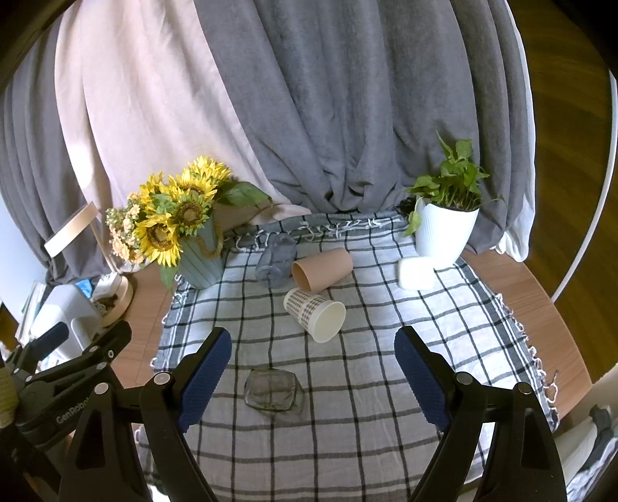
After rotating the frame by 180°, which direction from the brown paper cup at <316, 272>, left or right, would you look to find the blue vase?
right

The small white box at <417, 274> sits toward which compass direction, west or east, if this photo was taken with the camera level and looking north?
east

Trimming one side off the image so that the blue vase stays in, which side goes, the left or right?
right

